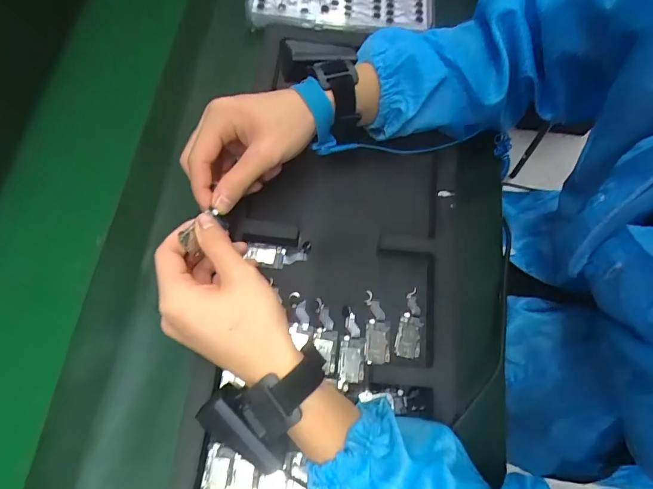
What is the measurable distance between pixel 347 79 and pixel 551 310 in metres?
0.337

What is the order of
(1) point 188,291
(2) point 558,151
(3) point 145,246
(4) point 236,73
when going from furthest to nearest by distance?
1. (2) point 558,151
2. (4) point 236,73
3. (3) point 145,246
4. (1) point 188,291

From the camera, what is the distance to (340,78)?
33.4cm

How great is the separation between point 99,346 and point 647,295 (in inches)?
16.07

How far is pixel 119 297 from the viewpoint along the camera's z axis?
1.200 ft

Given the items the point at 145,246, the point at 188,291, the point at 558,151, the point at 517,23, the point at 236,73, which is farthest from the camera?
the point at 558,151

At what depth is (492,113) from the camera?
379mm

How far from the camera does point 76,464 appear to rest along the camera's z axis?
1.087 feet

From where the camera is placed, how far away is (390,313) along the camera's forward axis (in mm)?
362

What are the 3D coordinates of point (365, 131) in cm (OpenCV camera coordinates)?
(3.8, -11.1, 38.7)

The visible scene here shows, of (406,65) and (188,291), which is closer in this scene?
(188,291)

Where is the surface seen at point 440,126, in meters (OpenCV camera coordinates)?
(0.110, -0.114, 0.381)

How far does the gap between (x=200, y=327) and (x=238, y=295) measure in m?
0.032

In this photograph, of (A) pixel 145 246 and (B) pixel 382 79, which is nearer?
(B) pixel 382 79

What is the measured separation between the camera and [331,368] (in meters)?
0.350

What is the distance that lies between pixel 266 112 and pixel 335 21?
7.91 inches

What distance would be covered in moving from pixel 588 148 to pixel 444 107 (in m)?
0.124

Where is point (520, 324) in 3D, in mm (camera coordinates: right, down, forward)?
(220, 90, 448)

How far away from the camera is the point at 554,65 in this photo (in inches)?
12.99

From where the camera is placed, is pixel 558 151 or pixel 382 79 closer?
pixel 382 79

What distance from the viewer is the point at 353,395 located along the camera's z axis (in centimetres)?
34.0

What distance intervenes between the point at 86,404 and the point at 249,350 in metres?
0.185

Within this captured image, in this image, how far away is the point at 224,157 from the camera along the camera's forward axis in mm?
352
